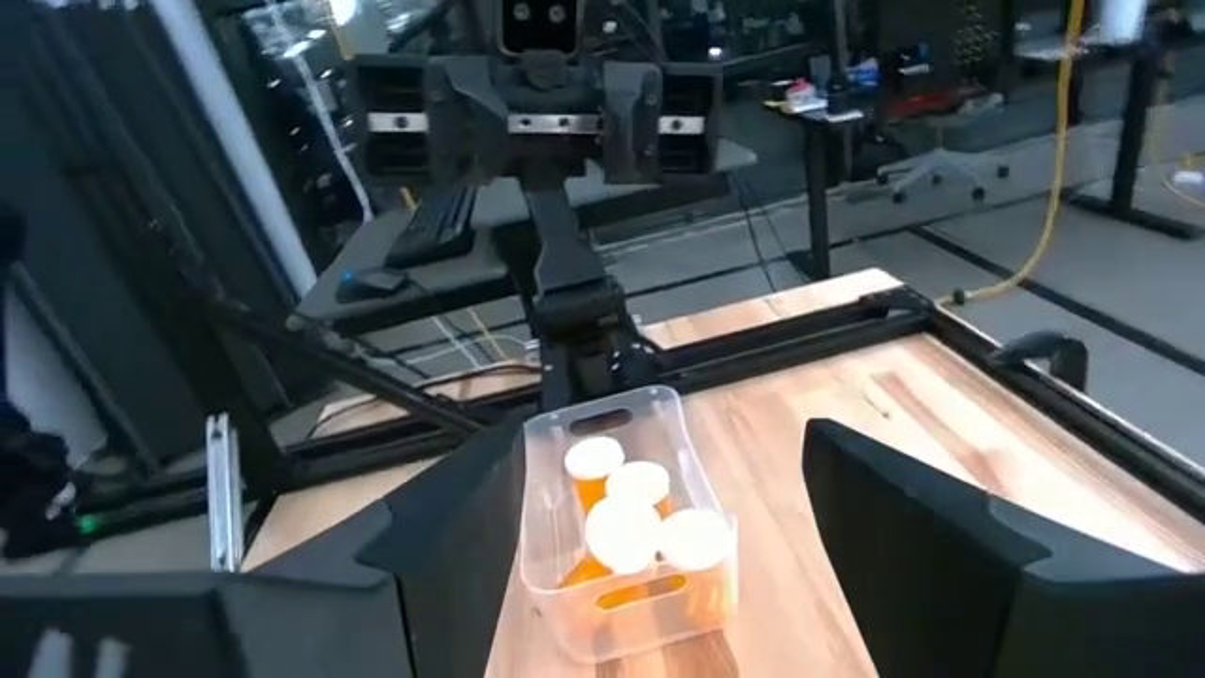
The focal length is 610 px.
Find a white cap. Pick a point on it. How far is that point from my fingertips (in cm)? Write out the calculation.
Where the fingertips would meet: at (674, 442), depth ≈ 10.9 cm
White cap: at (622, 520), depth ≈ 36.9 cm
Ahead = object depth − fingertip depth = 36.9 − 10.9 = 26.0 cm
Right of the fingertips ≈ -0.6 cm
Down from the fingertips ≈ 9.2 cm
Straight-line distance = √(ahead² + right² + down²) = √(26.0² + (-0.6)² + 9.2²) = 27.6 cm
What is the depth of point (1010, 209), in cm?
318.0
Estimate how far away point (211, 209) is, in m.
2.752
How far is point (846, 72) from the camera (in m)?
2.533
